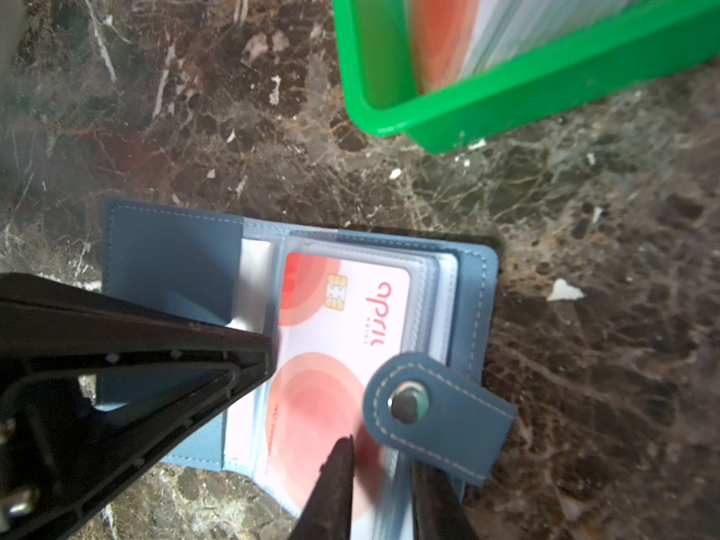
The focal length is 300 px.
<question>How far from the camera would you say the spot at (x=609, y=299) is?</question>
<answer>roughly 0.080 meters</answer>
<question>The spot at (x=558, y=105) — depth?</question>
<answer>roughly 0.081 meters</answer>
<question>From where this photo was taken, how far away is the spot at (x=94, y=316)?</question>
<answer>roughly 0.083 meters</answer>
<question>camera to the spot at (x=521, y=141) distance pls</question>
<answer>roughly 0.092 meters</answer>
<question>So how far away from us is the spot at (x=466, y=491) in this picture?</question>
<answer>roughly 0.094 meters</answer>
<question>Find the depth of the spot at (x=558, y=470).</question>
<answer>roughly 0.083 meters</answer>
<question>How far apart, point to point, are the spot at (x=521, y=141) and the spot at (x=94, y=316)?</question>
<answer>roughly 0.129 meters</answer>
